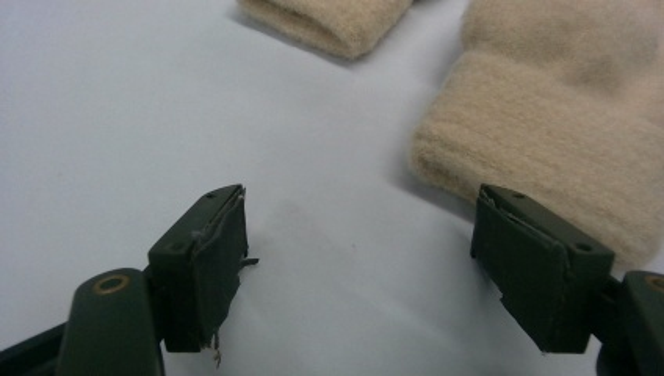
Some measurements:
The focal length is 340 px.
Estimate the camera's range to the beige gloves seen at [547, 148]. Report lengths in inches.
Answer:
4.0 in
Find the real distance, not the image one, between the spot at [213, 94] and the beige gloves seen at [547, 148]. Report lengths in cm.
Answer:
12.2 cm
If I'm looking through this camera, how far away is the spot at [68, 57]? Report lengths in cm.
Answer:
15.1 cm
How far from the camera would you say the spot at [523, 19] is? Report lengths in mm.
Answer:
116 mm
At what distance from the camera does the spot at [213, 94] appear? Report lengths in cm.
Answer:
13.9 cm
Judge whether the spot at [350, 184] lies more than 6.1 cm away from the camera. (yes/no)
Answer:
yes
